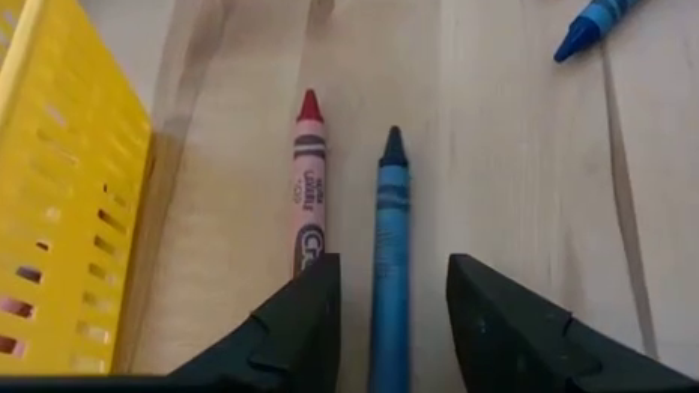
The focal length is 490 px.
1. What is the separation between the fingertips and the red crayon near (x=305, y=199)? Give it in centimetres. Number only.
3.2
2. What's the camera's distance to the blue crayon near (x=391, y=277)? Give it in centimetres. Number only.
10.9
